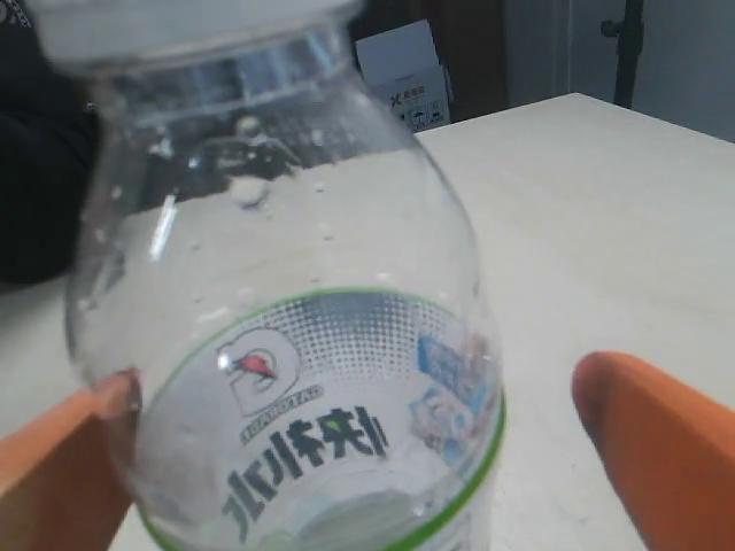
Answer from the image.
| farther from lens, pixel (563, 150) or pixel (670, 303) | pixel (563, 150) |
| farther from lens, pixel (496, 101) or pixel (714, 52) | pixel (496, 101) |
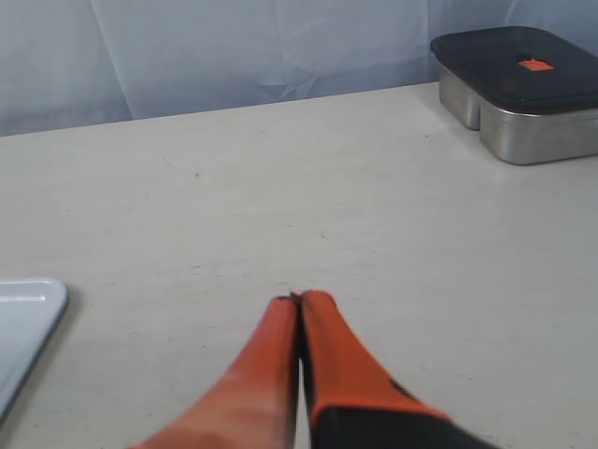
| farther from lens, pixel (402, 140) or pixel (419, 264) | pixel (402, 140) |
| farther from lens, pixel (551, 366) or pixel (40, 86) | pixel (40, 86) |
